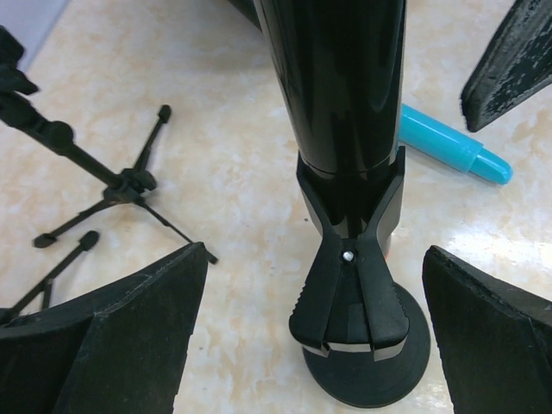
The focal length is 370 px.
When you look at this picture and think about how far things are from the camera, which would you say is nearer, the point at column 128, row 288 or the point at column 476, row 142?
[A] the point at column 476, row 142 [B] the point at column 128, row 288
B
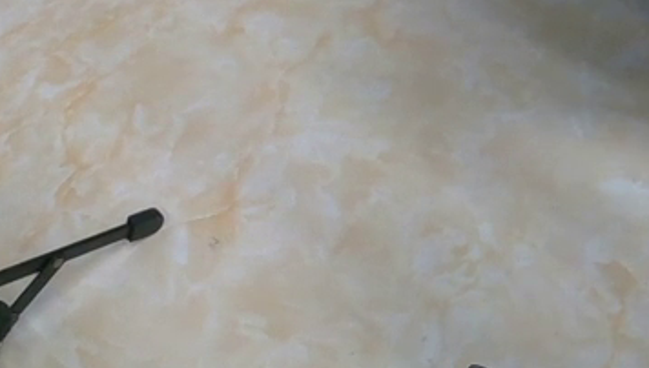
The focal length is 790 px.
When you look at this picture and think about how far things are from the camera, which would you say is nearer, the point at column 533, row 246 or the point at column 194, row 10?
[A] the point at column 533, row 246 [B] the point at column 194, row 10
A
